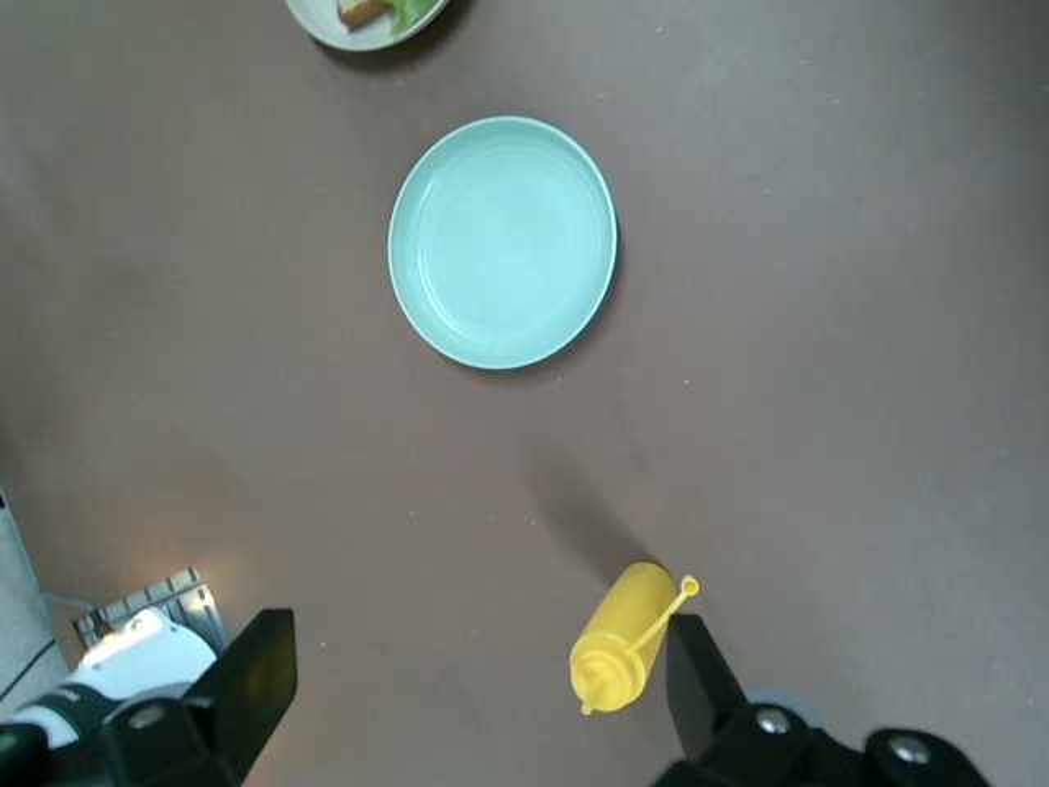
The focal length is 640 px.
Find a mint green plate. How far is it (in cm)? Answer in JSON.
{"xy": [504, 241], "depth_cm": 52.8}
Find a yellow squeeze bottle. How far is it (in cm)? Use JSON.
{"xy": [622, 658], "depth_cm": 37.7}
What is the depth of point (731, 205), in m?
0.467
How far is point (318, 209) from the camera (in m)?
0.595
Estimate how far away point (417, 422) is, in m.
0.577
